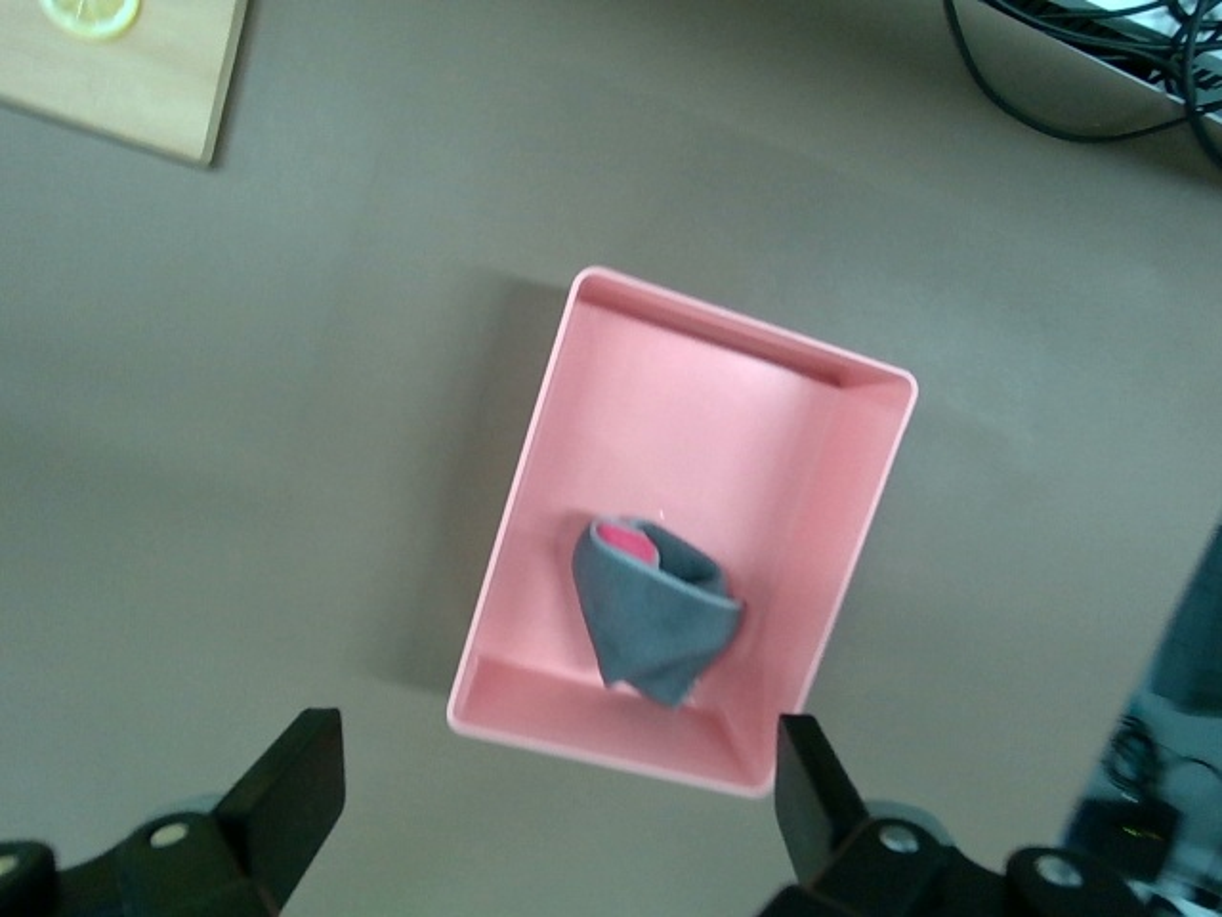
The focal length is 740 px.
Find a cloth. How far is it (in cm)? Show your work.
Pixel: (650, 612)
Endpoints: (573, 569), (716, 655)
Apparent span = √((716 − 573)² + (655 − 569)²) = 167 px
Physical span ≈ 13.3 cm
Distance = focal length × physical span / apparent span = 740 × 13.3 / 167 = 58.9 cm
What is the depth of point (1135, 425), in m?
0.62
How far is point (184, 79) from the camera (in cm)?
48.9
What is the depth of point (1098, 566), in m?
0.64
